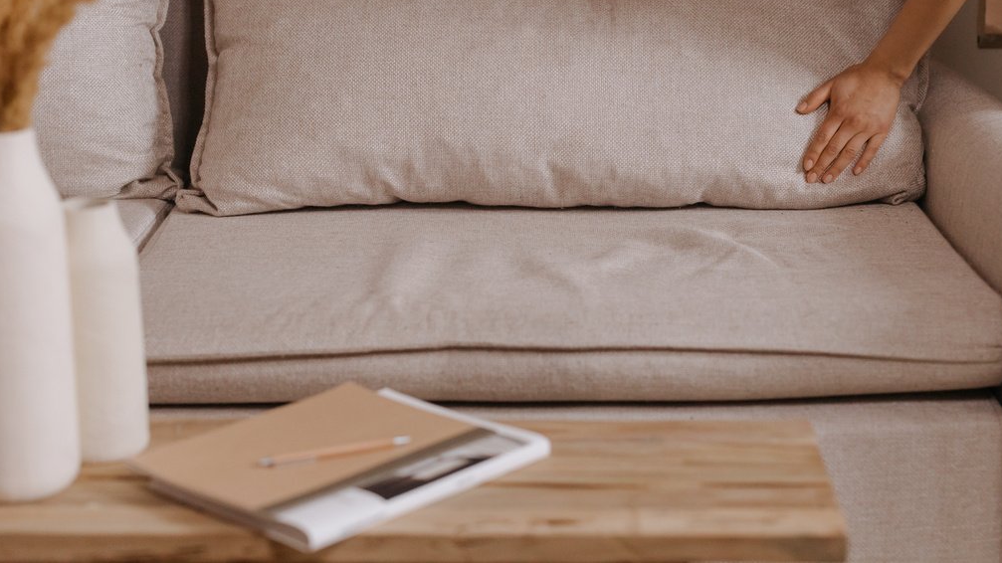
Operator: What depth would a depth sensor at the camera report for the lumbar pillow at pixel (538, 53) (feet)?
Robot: Estimated at 7.3 ft.
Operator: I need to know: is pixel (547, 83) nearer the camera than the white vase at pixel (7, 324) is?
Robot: No
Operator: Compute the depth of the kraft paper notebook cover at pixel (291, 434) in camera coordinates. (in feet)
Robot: I'd estimate 5.0 ft.
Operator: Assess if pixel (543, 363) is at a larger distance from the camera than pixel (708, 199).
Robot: No
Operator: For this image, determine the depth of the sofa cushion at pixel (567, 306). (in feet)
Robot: Maybe 6.1 ft.
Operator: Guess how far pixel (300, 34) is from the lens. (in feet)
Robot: 7.4 ft or so.
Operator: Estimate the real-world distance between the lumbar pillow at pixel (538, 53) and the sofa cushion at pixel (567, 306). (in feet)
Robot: The distance is about 1.5 ft.
